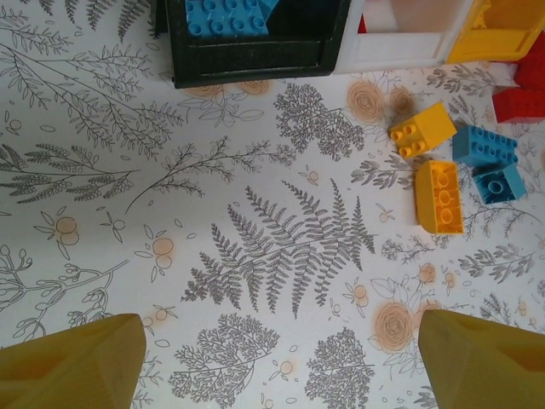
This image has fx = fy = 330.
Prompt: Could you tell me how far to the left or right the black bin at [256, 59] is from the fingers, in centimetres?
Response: left: 1.5

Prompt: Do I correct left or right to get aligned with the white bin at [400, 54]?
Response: right

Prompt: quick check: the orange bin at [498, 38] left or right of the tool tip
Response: right

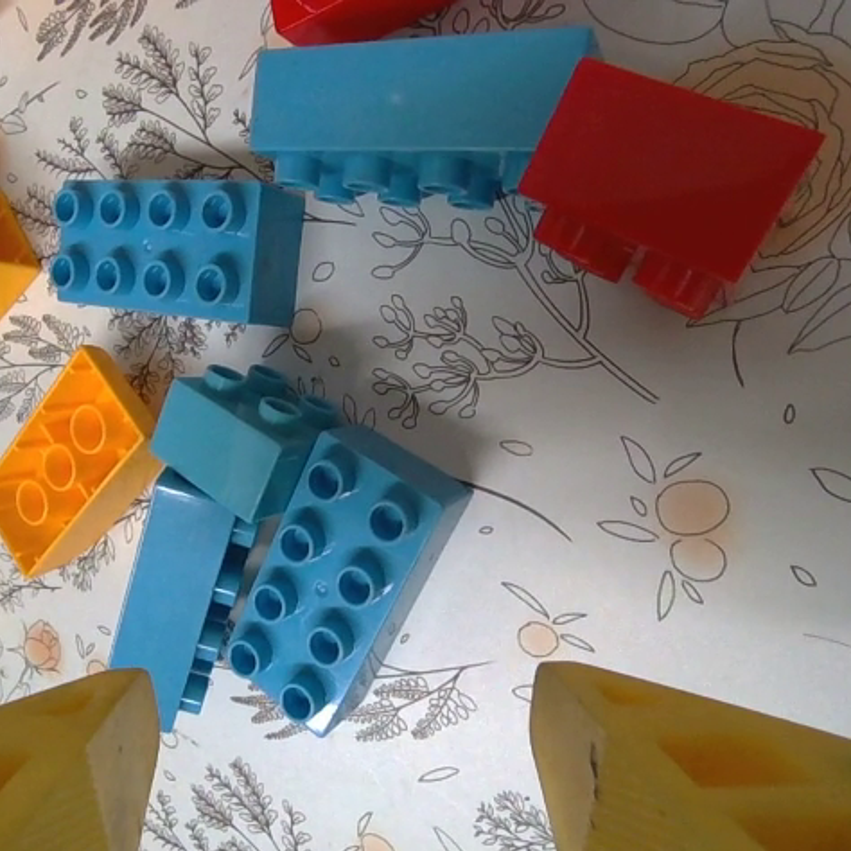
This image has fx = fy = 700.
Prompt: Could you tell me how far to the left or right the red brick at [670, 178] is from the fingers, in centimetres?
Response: right: 4.2

